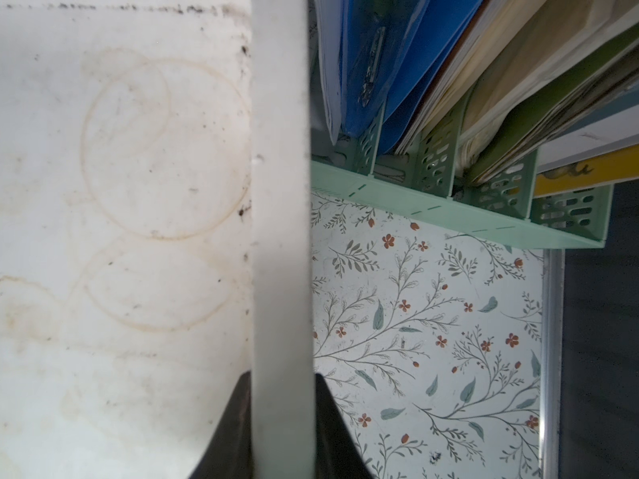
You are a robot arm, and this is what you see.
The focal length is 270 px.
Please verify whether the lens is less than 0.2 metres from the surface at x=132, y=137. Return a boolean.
True
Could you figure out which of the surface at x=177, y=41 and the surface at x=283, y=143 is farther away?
In terms of distance to the camera, between the surface at x=177, y=41 and the surface at x=283, y=143 the larger belongs to the surface at x=177, y=41.
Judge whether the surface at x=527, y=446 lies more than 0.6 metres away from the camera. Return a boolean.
False
